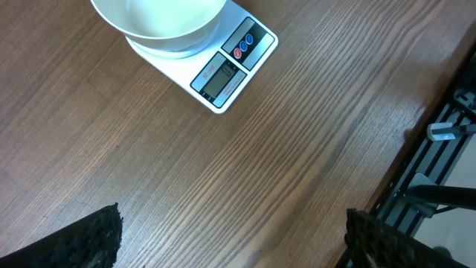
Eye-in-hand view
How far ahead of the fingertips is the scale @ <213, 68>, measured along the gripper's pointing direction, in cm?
28.1 centimetres

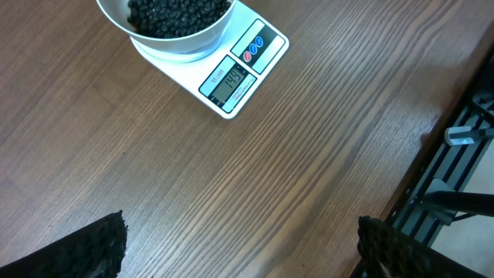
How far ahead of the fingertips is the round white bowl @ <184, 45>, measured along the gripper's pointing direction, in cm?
22.7 centimetres

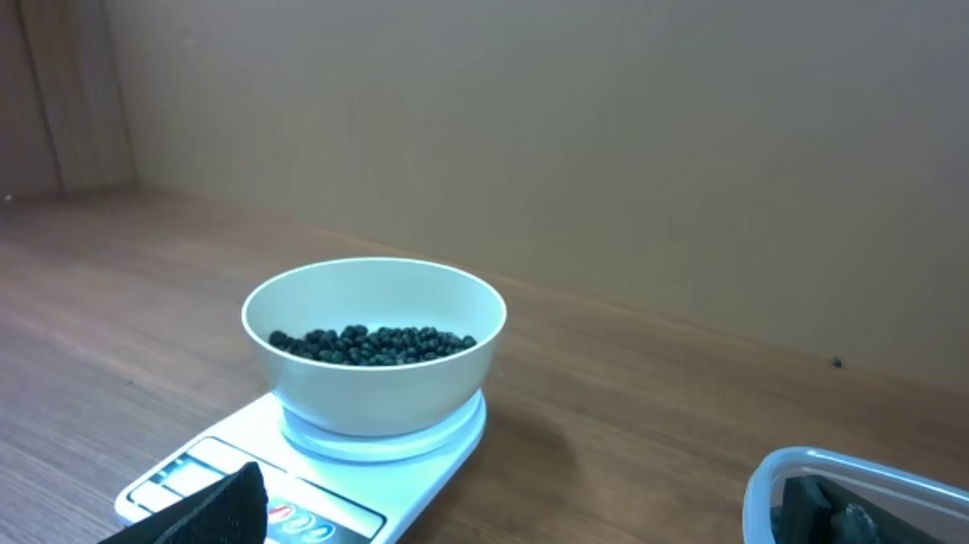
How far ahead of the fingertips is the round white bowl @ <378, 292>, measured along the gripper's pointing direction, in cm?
32.5 centimetres

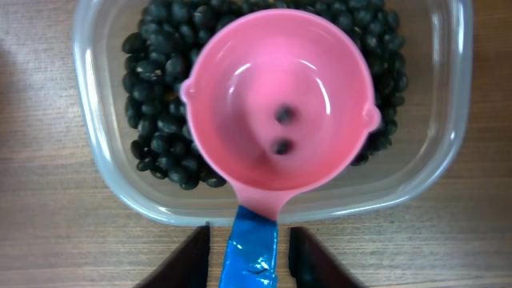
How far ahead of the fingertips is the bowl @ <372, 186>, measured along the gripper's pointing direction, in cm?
2.7 centimetres

